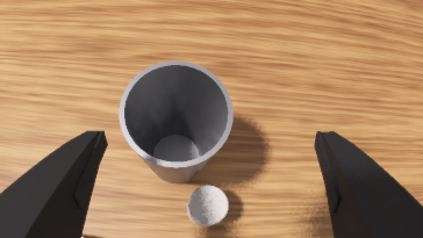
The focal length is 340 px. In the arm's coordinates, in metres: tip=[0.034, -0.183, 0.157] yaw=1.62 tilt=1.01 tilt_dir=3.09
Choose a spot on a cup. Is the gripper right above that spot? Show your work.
Cup: at (175, 119)
Spot straight below the gripper: (191, 194)
Gap right in the image ≈ -0.016 m
Gap up in the image ≈ 0.055 m
Image right, in the arm's axes = (cos(yaw), sin(yaw)) = (cos(1.62), sin(1.62)) = (-0.049, 0.999)
Image up, in the arm's axes = (-sin(yaw), cos(yaw)) = (-0.999, -0.049)
Move = gap right × image right + gap up × image up = -0.016 × (-0.049, 0.999) + 0.055 × (-0.999, -0.049) = (-0.054, -0.019) m
Goal = tip + move = (0.034, -0.183) + (-0.054, -0.019) = (-0.020, -0.202) m
Distance to move = √((-0.054)² + (-0.019)²) = 0.057 m
Lined up (within 0.02 m)? 0.057 ≥ 0.02, so no
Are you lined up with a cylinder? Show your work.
Cylinder: at (207, 206)
Spot straight below the gripper: (191, 194)
Gap right in the image ≈ 0.009 m
Gap up in the image ≈ -0.013 m
Image right, in the arm's axes = (cos(yaw), sin(yaw)) = (cos(1.62), sin(1.62)) = (-0.049, 0.999)
Image up, in the arm's axes = (-sin(yaw), cos(yaw)) = (-0.999, -0.049)
Move = gap right × image right + gap up × image up = 0.009 × (-0.049, 0.999) + (-0.013) × (-0.999, -0.049) = (0.013, 0.010) m
Goal = tip + move = (0.034, -0.183) + (0.013, 0.010) = (0.047, -0.173) m
Distance to move = √(0.013² + 0.010²) = 0.016 m
Lined up (within 0.02 m)? 0.016 < 0.02, so yes
